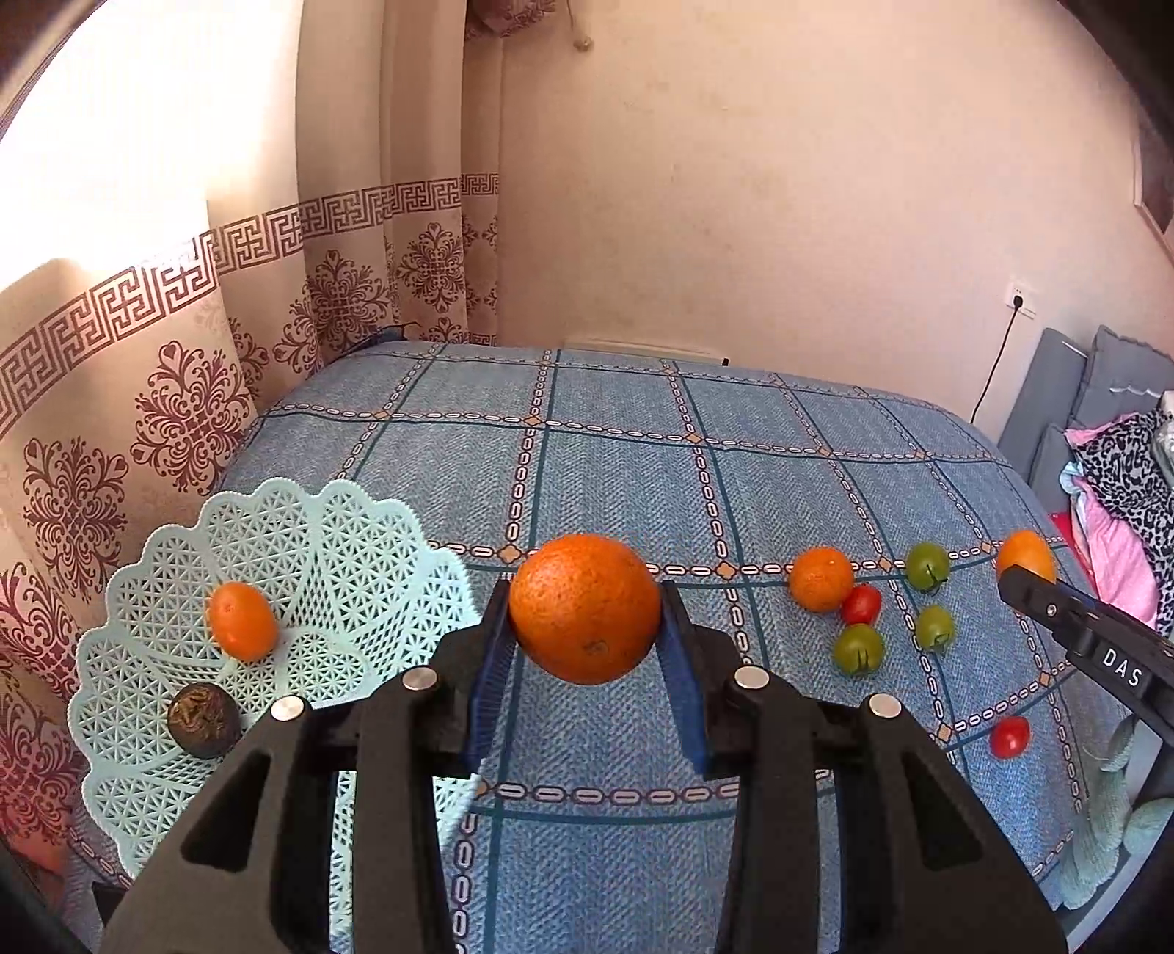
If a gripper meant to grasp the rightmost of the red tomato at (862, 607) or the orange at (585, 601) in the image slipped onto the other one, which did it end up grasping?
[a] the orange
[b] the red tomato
a
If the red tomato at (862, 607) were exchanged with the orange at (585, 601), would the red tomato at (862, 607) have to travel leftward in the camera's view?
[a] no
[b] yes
b
